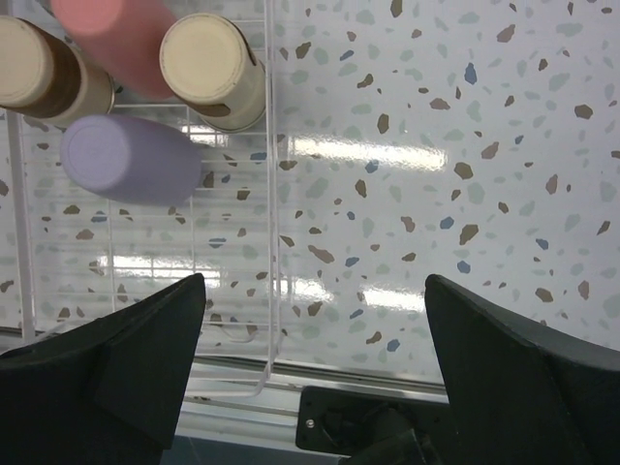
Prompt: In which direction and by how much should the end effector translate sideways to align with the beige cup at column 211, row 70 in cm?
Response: 7.6 cm to the left or so.

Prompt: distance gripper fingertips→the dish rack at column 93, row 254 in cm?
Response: Around 37.2 cm, I'd say.

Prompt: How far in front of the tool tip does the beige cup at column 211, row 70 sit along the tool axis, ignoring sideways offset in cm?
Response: The beige cup at column 211, row 70 is 18.7 cm ahead.

